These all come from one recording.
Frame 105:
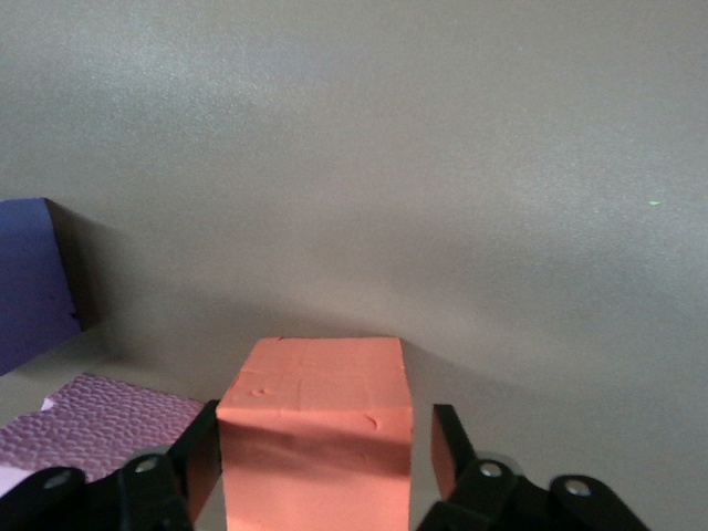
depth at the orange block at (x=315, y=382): 15cm
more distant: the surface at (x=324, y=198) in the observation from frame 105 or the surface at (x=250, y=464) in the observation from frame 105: the surface at (x=324, y=198) in the observation from frame 105
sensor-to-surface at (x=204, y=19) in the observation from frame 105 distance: 16cm
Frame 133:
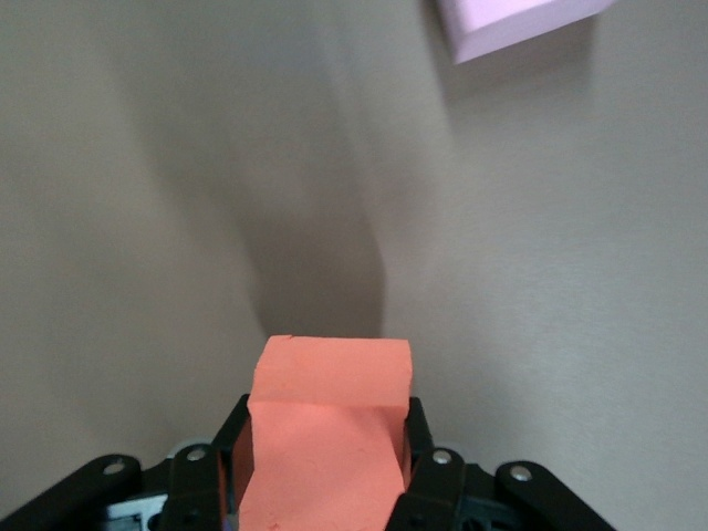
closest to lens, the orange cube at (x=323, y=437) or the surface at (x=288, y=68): the orange cube at (x=323, y=437)
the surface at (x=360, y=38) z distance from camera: 20cm
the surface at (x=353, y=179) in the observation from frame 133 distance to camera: 22cm
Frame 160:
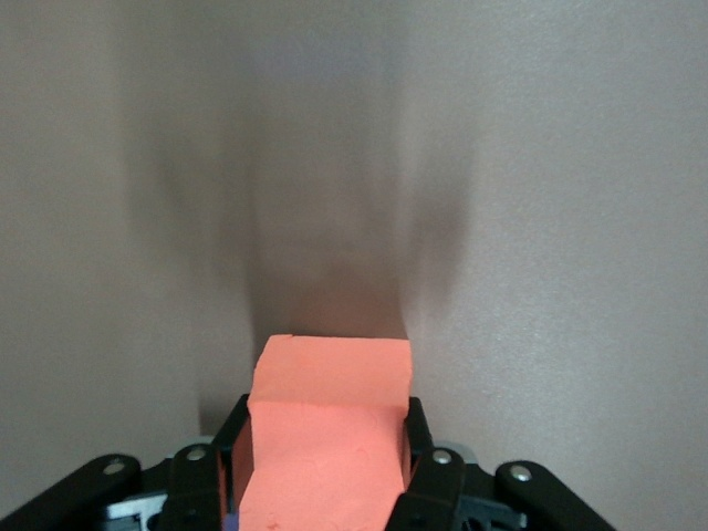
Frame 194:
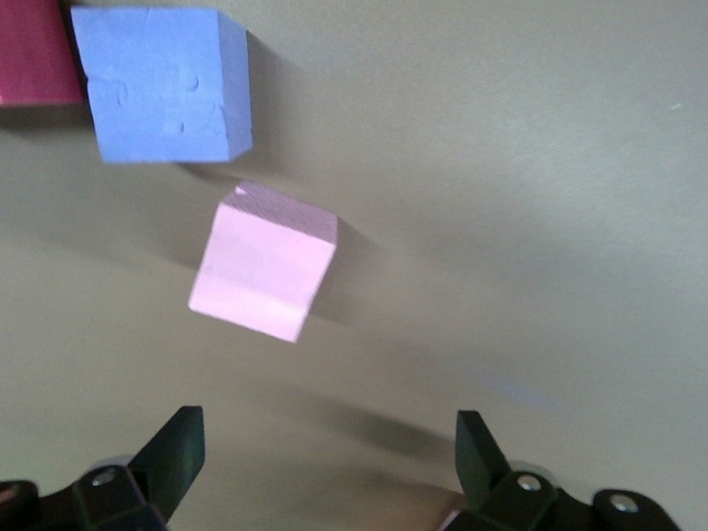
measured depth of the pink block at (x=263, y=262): 22cm
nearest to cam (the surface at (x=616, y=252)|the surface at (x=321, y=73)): the surface at (x=321, y=73)
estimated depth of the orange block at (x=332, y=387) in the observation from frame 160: 15cm
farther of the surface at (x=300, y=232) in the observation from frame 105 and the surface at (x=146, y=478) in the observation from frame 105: the surface at (x=300, y=232) in the observation from frame 105
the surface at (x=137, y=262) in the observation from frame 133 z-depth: 26cm
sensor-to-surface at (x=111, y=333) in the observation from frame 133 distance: 28cm
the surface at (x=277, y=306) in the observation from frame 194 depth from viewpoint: 23cm
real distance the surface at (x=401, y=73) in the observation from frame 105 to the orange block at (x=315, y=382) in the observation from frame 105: 12cm
